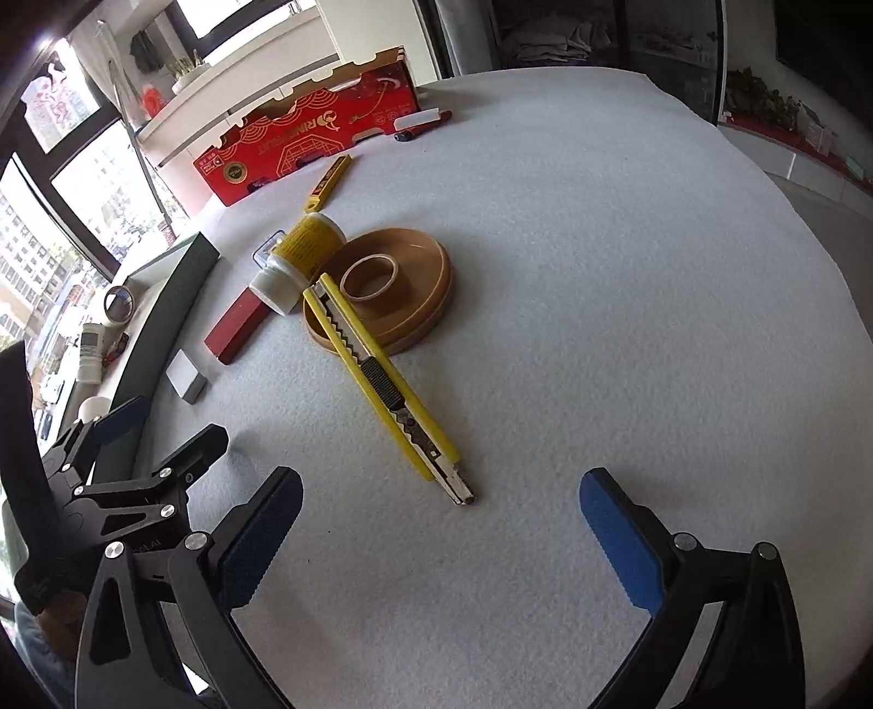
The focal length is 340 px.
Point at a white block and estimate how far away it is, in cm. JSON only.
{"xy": [186, 380], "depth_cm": 18.2}
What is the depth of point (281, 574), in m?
0.119
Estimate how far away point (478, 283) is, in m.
0.168
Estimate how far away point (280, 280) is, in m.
0.173
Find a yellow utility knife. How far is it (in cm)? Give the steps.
Pixel: (395, 402)
Edge pixels: (372, 406), (405, 382)
Size in pixels = sqrt((405 - 372)^2 + (406 - 382)^2) = 41 px
Physical size ≈ 1.7 cm
Distance = focal length * physical size / size in pixels = 340 * 1.7 / 41 = 14.1 cm
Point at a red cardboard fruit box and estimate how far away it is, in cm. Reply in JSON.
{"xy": [326, 116], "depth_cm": 27.8}
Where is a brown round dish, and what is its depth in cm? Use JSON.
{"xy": [398, 304], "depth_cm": 16.5}
